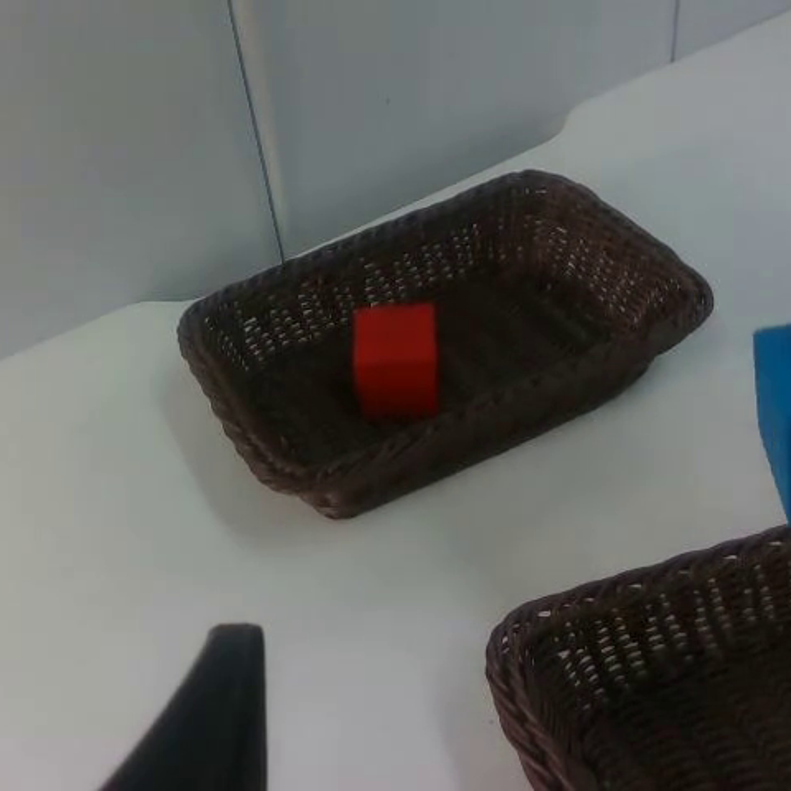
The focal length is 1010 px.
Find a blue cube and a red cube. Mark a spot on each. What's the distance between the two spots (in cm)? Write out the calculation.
Blue cube: pixel (786, 414), depth ≈ 33.0 cm
Red cube: pixel (394, 356), depth ≈ 59.8 cm
Difference across the image ≈ 10.4 cm
Depth difference = 59.8 − 33.0 = 26.8 cm
Total distance = √(difference across the image² + depth difference²) = √(10.4² + 26.8²) = 28.7 cm
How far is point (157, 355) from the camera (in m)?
0.744
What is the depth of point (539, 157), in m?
0.842
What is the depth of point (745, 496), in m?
0.571
